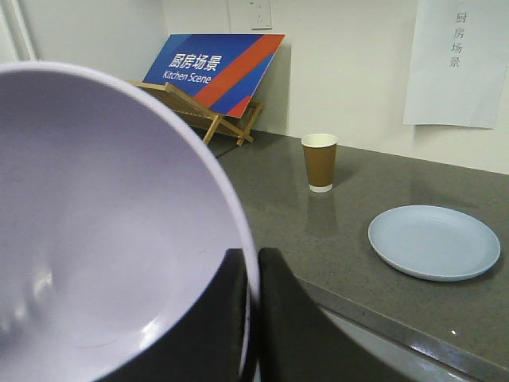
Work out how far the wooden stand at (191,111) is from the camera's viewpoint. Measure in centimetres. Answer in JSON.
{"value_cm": 120.5}

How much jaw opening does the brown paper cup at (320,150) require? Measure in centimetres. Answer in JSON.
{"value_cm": 6.7}

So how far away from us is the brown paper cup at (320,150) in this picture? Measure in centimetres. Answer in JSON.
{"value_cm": 92.9}

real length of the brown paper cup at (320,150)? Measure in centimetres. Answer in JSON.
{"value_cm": 14.8}

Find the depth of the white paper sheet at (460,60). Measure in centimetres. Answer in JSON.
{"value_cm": 92.7}

